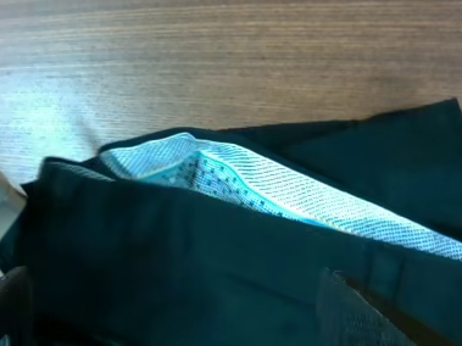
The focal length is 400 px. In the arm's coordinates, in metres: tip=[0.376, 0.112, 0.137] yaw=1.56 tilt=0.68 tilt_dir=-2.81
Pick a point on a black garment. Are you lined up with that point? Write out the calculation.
Black garment: at (173, 272)
Spot straight below the gripper: (250, 250)
Gap right in the image ≈ -0.047 m
Gap up in the image ≈ -0.015 m
Image right, in the arm's axes = (cos(yaw), sin(yaw)) = (cos(1.56), sin(1.56)) = (0.011, 1.000)
Image up, in the arm's axes = (-sin(yaw), cos(yaw)) = (-1.000, 0.011)
Move = gap right * image right + gap up * image up = -0.047 * (0.011, 1.000) + (-0.015) * (-1.000, 0.011) = (0.014, -0.047) m
New position = tip + move = (0.376, 0.112) + (0.014, -0.047) = (0.390, 0.065) m
Distance to move = sqrt(0.014^2 + (-0.047)^2) = 0.049 m
Lined up (within 0.02 m)? 0.049 >= 0.02, so no
